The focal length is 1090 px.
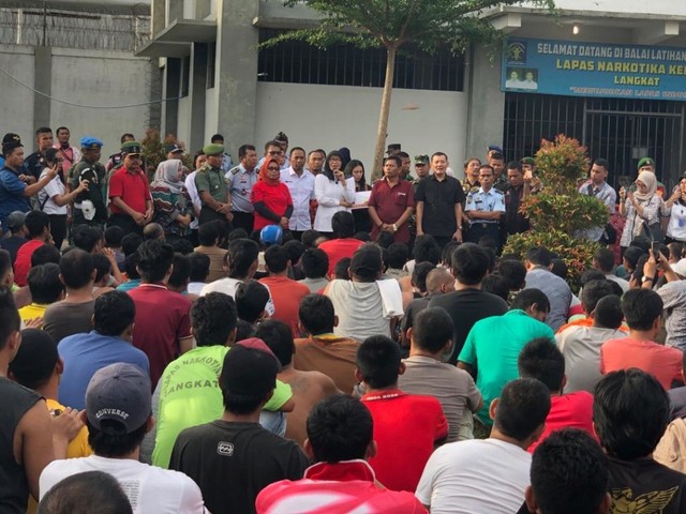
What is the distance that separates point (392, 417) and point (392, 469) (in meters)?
0.24

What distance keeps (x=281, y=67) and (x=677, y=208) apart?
7.86 meters

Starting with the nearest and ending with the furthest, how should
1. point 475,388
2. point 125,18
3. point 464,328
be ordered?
1. point 475,388
2. point 464,328
3. point 125,18

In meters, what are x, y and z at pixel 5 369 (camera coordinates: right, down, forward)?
(-1.32, 0.44, 4.25)

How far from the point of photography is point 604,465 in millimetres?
3217

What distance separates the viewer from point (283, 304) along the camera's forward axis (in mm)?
7676

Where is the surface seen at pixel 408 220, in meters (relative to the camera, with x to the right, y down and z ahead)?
(0.82, -0.46, 13.51)

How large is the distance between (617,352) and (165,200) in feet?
25.5

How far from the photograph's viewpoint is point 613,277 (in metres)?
9.66

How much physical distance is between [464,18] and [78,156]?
645 cm

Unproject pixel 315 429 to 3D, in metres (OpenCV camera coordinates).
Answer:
(-0.09, 0.60, 3.77)

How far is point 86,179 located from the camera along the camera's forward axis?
12344 mm

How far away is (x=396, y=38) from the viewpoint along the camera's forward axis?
17125mm

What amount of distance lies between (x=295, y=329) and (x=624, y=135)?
1396 centimetres

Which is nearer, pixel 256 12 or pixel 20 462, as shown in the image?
pixel 20 462

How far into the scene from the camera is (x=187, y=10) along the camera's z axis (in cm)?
2214

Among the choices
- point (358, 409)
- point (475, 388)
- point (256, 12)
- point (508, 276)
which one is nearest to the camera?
point (358, 409)

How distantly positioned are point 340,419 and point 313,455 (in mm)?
199

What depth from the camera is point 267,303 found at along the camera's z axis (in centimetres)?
710

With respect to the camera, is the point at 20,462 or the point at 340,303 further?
the point at 340,303

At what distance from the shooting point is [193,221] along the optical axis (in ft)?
43.7

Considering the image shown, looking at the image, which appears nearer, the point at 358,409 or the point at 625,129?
the point at 358,409

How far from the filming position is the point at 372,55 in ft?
65.0
